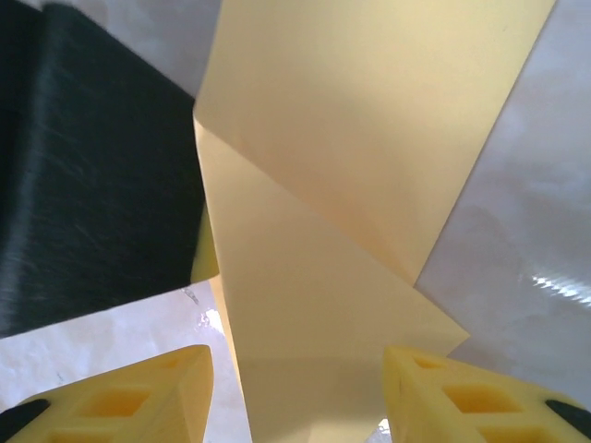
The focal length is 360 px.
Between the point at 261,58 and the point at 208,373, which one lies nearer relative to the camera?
the point at 208,373

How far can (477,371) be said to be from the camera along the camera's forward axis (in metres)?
0.073

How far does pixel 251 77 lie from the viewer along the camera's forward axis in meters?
0.127

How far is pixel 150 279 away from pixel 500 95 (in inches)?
3.93

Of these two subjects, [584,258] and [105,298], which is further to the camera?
[584,258]

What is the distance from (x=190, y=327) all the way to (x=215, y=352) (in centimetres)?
1.4

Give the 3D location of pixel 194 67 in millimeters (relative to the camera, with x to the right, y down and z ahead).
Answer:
(-39, -60, 137)

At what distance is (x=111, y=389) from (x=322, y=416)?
6.7 centimetres

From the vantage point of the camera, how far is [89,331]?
15.8cm

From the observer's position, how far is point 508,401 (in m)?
0.064

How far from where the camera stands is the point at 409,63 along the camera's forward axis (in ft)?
0.351

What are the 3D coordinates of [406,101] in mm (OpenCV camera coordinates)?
(33, -37, 108)

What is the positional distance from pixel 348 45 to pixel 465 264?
7.6 cm

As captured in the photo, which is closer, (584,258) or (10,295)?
(10,295)

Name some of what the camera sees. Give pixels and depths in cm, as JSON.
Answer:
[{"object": "paper", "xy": [351, 120], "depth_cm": 11.4}]

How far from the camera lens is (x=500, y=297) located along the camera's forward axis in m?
0.098

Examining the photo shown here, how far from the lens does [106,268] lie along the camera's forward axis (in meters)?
0.066

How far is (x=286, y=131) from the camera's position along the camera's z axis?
4.80 inches
